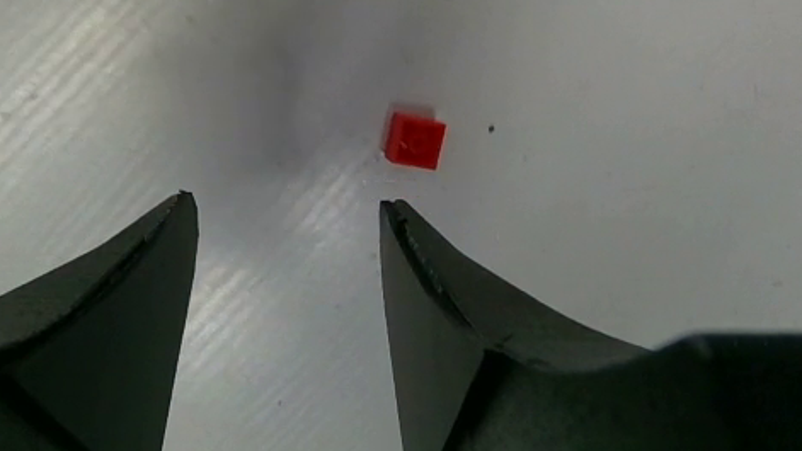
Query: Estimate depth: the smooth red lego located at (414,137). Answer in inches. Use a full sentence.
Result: In this image, the depth of the smooth red lego located at (414,137) is roughly 8.7 in.
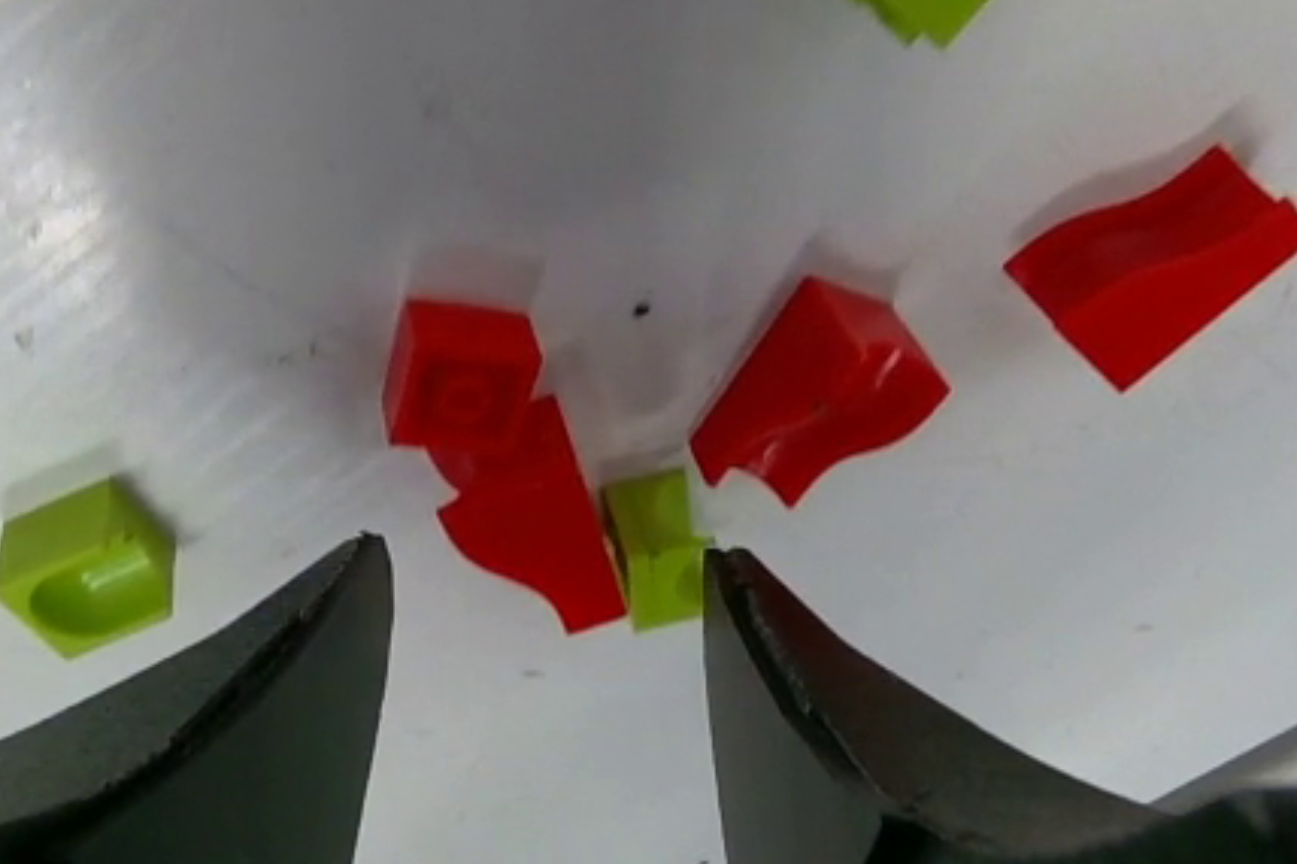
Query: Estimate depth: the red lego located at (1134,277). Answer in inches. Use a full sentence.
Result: In this image, the depth of the red lego located at (1134,277) is roughly 6.0 in.
